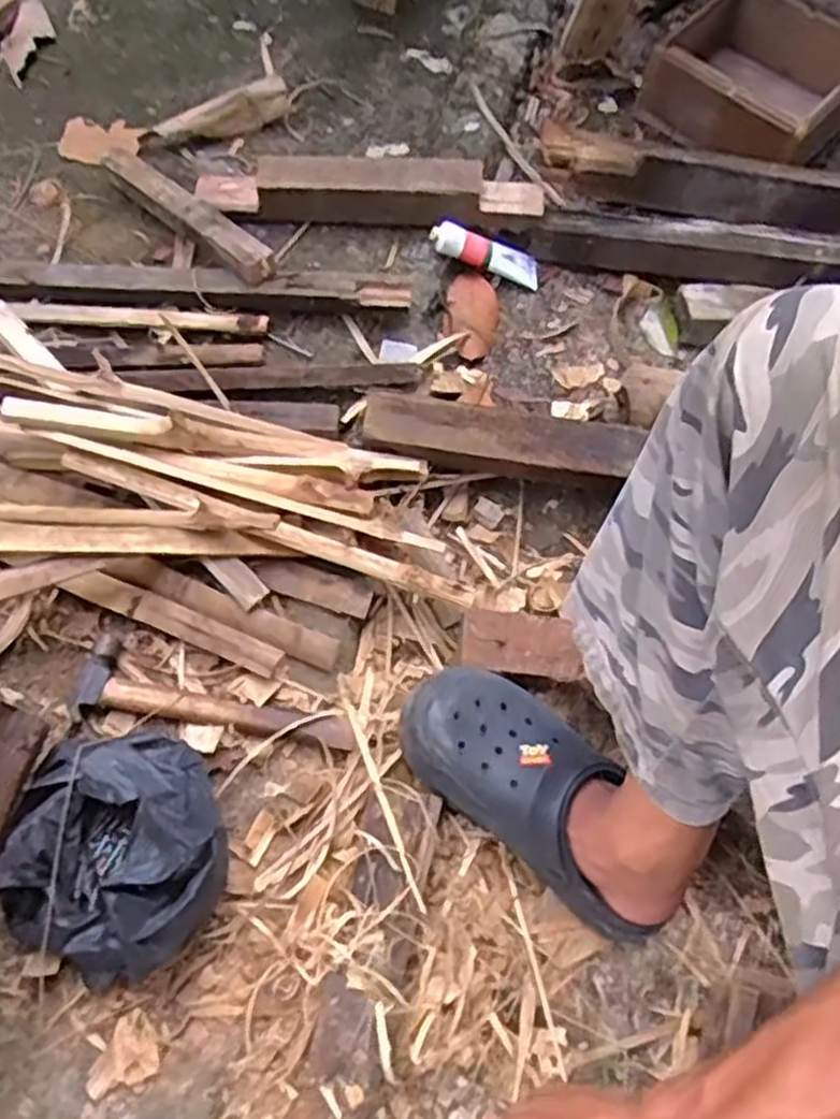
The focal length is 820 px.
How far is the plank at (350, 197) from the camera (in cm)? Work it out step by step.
Opposite edges: (197, 181), (545, 197)
Physical size across the view: about 40.3 cm
Size in pixels = sqrt((545 - 197)^2 + (197 - 181)^2) = 348 px
Depth = focal length * physical size / size in pixels = 820 * 40.3 / 348 = 95.0 cm
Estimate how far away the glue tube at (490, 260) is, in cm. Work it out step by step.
Opposite edges: (429, 233), (538, 277)
Physical size across the view: about 13.7 cm
Size in pixels = sqrt((538 - 429)^2 + (277 - 233)^2) = 118 px
Depth = focal length * physical size / size in pixels = 820 * 13.7 / 118 = 95.2 cm
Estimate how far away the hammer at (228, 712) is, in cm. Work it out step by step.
Opposite edges: (77, 681), (349, 724)
Physical size across the view: about 24.0 cm
Size in pixels = sqrt((349 - 77)^2 + (724 - 681)^2) = 275 px
Depth = focal length * physical size / size in pixels = 820 * 24.0 / 275 = 71.6 cm
